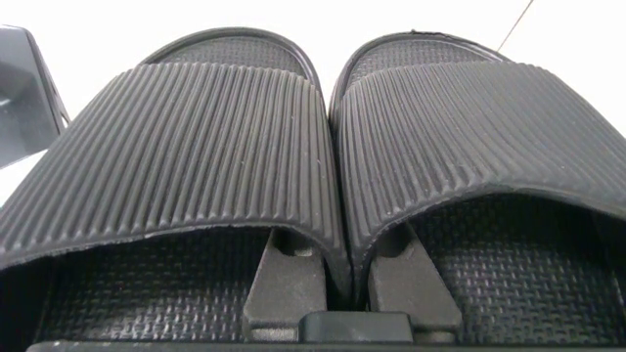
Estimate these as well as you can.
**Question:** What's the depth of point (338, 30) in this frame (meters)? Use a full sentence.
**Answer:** The range from the camera to point (338, 30) is 0.400 meters.

